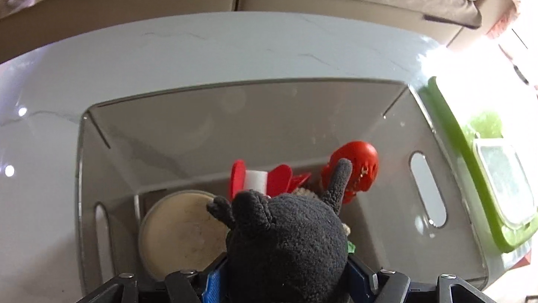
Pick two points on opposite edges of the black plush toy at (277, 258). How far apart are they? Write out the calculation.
Physical size ≈ 5.6 cm
Edges: (227, 269), (347, 243)
Size in pixels = √((347 − 227)² + (269 − 243)²) = 123 px
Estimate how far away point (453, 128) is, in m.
0.447
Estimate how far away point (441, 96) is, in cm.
45.9
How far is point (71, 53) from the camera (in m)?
0.329
